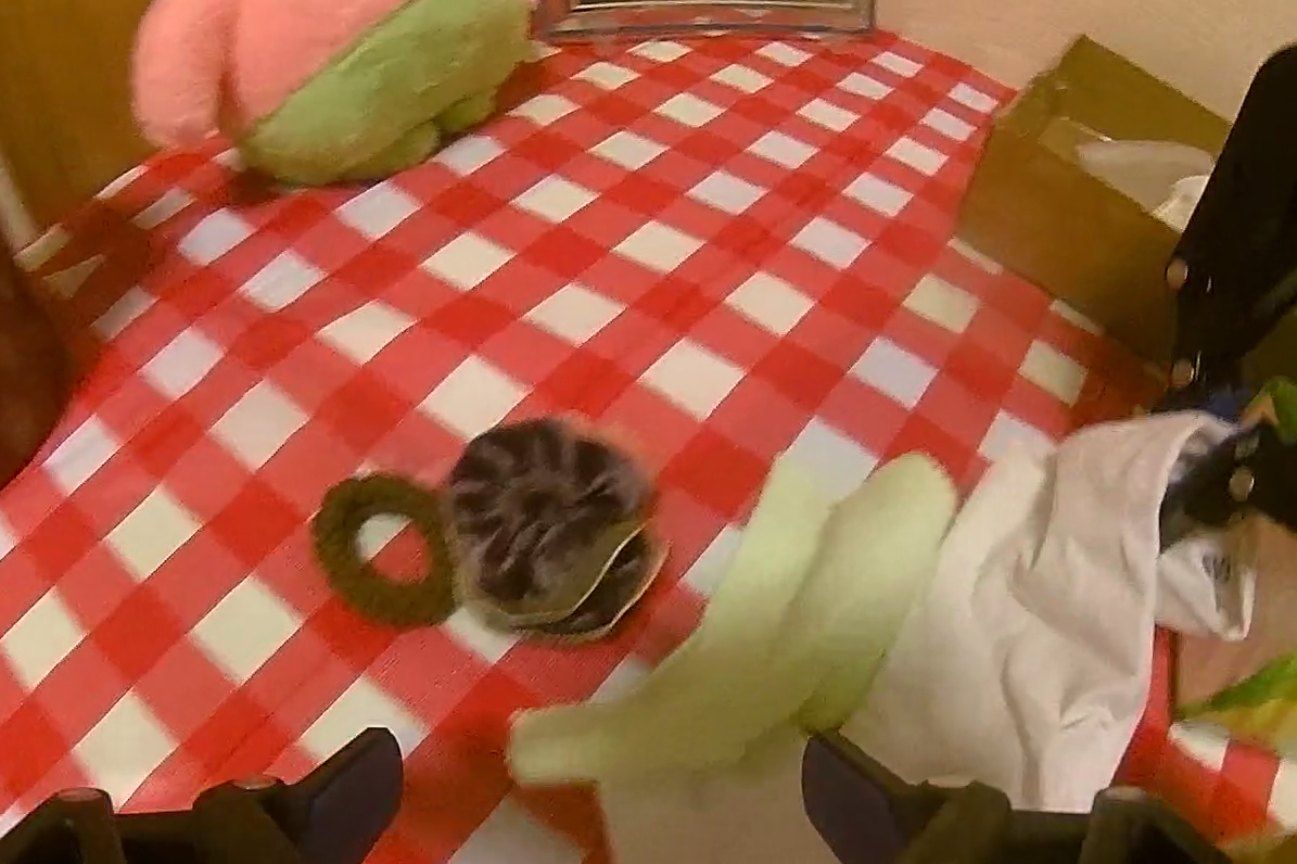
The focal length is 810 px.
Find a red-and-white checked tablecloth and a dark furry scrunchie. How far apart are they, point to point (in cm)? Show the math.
Red-and-white checked tablecloth: at (681, 216), depth: about 32.4 cm
Dark furry scrunchie: at (554, 532), depth: about 21.4 cm
Difference across the image: about 14.4 cm
Depth difference = 32.4 - 21.4 = 11.0 cm
Straight-line distance = sqrt(difference across the image^2 + depth difference^2) = sqrt(14.4^2 + 11.0^2) = 18.1 cm
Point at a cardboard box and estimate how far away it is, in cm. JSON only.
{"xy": [1071, 173], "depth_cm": 26.4}
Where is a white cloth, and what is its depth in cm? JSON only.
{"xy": [1037, 608], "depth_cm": 18.4}
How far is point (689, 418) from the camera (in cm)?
26.8
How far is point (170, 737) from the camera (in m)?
0.21
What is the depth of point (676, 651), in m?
0.23
